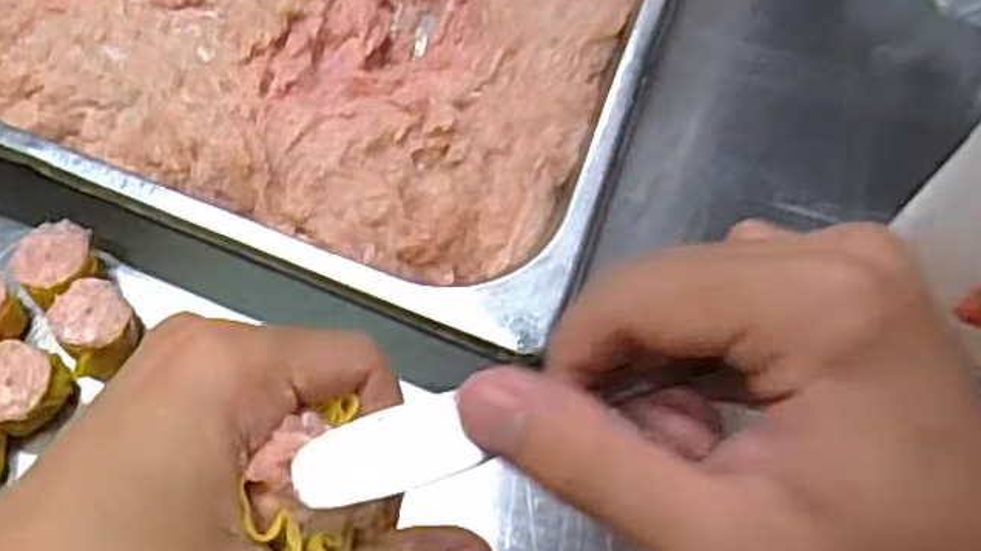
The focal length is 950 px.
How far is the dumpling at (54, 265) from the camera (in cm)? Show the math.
Opposite edges: (16, 283), (91, 233)
Actual size ~ 4.4 cm
Apparent size = sqrt((91 - 16)**2 + (283 - 233)**2) = 90 px
Depth = focal length * actual size / apparent size = 950 * 4.4 / 90 = 46.4 cm
